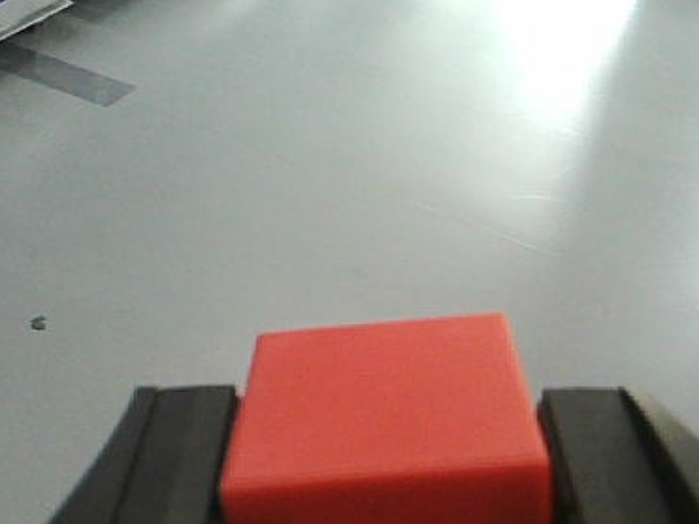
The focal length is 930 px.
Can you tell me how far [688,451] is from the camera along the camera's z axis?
0.098 m

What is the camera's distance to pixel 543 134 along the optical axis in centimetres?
249.8

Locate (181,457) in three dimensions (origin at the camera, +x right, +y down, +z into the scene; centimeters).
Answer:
(-1.7, 2.0, 10.1)

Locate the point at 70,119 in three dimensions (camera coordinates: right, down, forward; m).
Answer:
(-0.642, -0.330, 2.173)

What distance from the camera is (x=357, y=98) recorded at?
248.4cm

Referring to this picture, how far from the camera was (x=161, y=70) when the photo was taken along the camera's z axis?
8.017 feet

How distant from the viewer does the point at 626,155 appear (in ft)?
8.120

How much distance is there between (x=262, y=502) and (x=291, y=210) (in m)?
1.924

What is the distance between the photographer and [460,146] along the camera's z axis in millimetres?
2365

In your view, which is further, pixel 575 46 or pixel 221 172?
pixel 575 46

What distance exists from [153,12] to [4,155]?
0.897m

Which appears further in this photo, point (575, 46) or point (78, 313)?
point (575, 46)

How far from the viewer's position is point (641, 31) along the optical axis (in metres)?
3.283

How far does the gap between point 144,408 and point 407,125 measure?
233.9 cm

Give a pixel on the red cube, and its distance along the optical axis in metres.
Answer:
(389, 477), 0.091 metres

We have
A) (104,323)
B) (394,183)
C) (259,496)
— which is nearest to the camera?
(259,496)

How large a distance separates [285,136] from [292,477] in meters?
2.203

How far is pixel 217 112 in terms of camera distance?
7.566 feet
